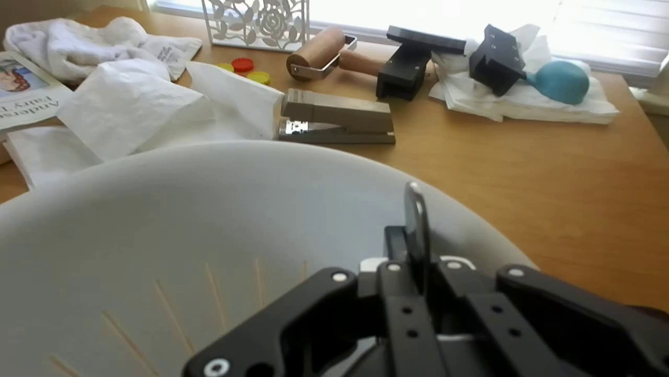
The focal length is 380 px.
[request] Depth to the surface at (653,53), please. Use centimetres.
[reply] 60.1 cm.
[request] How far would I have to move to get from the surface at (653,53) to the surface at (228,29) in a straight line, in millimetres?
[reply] 668 mm.
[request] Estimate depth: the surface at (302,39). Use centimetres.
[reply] 60.5 cm.
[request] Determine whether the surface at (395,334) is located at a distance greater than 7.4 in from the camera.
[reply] No.
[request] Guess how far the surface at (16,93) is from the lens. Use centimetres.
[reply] 45.0 cm.
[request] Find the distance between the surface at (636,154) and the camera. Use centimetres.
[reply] 46.3 cm.
